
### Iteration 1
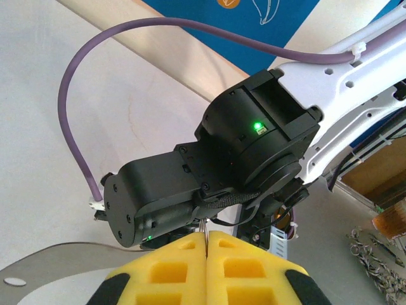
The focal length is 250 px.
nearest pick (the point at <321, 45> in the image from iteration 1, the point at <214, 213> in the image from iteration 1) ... the point at <214, 213> in the image from iteration 1
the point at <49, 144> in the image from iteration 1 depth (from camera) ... 399 millimetres

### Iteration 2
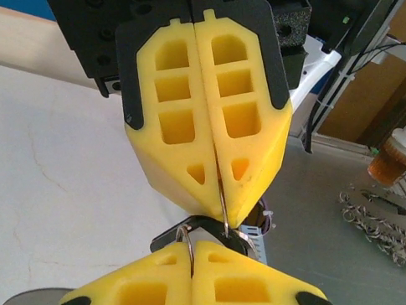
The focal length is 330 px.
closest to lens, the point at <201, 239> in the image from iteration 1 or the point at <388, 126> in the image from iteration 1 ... the point at <201, 239> in the image from iteration 1

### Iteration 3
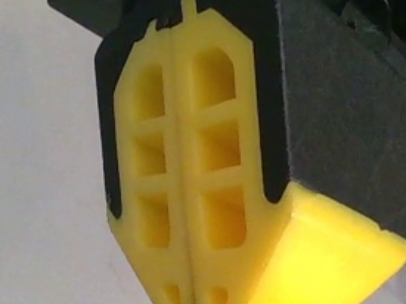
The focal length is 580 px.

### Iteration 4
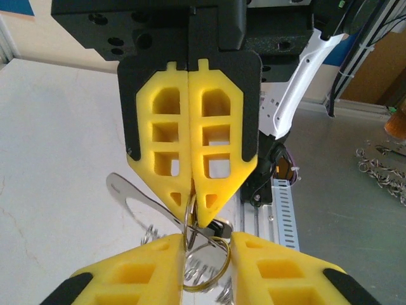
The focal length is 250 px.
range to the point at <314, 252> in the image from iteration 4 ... 490 millimetres
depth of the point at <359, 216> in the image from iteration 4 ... 553 millimetres
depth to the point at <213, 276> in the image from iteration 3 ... 97 millimetres
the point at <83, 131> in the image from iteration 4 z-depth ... 616 millimetres
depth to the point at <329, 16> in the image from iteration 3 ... 96 millimetres
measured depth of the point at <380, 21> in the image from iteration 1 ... 220 millimetres
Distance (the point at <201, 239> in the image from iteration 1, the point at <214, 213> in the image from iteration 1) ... 155 millimetres
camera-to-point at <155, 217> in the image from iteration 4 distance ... 497 millimetres
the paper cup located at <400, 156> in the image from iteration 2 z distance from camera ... 783 millimetres
